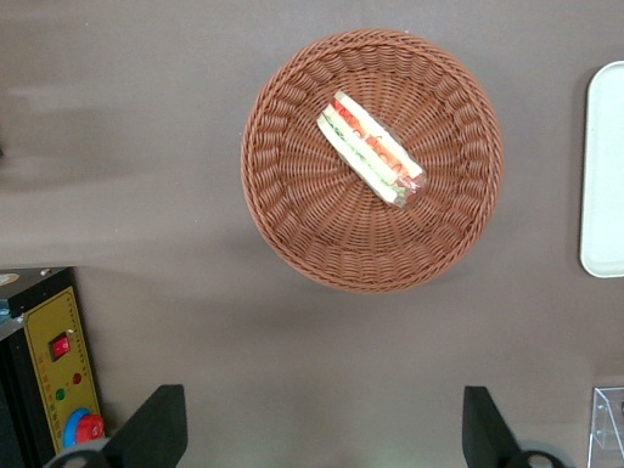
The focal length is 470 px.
From the fingertips, the distance to the basket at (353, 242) comes to 43.4 cm.
